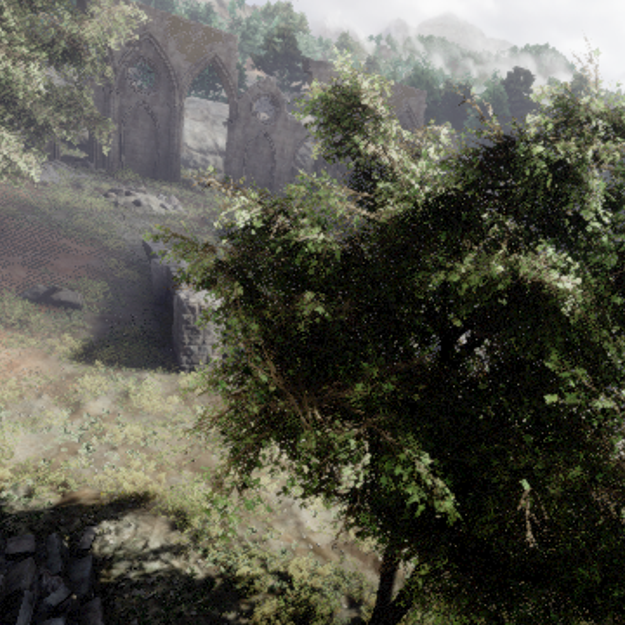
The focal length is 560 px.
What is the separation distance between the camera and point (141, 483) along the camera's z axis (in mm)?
13108

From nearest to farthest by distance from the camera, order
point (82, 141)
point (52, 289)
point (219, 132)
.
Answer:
point (52, 289), point (82, 141), point (219, 132)

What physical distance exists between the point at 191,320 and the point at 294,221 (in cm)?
1159

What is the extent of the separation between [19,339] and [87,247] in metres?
8.70

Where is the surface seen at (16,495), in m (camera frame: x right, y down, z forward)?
(-6.10, 3.95, 12.36)

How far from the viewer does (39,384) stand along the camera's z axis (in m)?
16.1

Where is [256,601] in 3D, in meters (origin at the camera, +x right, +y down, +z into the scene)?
(-1.04, 5.53, 10.22)

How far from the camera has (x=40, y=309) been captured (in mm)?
19901

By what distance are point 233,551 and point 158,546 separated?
1.48m

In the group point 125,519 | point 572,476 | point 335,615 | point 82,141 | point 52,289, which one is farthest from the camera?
point 82,141

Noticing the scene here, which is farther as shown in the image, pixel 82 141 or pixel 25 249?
pixel 82 141

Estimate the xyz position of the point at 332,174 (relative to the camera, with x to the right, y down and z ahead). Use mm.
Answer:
(2013, -10734, 46660)

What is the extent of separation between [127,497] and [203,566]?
8.86 feet

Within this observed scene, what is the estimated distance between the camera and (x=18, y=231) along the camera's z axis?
2534 cm

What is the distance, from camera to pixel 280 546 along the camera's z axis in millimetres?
12063

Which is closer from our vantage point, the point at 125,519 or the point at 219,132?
the point at 125,519

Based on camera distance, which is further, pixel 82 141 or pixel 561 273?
pixel 82 141

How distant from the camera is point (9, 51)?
47.0 feet

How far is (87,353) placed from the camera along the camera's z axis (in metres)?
18.2

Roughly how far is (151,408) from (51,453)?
9.28 feet

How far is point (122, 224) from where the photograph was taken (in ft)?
96.3

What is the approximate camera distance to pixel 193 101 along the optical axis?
5717cm

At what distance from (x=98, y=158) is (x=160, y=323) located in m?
21.1
